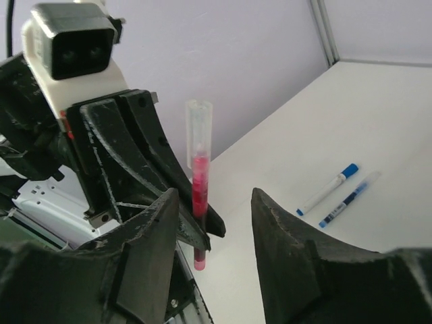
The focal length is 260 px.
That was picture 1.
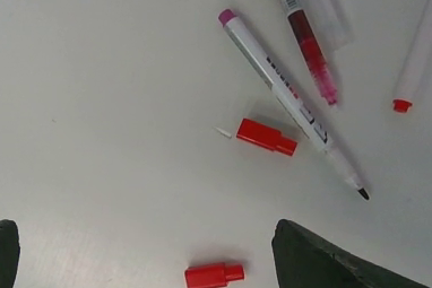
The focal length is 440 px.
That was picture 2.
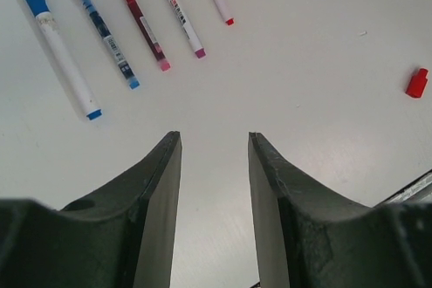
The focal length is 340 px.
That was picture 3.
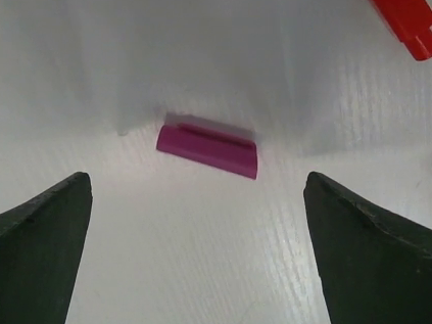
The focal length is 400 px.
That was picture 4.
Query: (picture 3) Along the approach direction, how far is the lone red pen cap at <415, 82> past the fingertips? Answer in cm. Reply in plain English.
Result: I'd say 18 cm.
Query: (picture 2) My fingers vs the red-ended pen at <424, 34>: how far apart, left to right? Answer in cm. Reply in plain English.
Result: 15 cm right or so.
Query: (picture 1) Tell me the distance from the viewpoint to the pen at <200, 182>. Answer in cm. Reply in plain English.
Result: The pen at <200, 182> sits about 16 cm away.
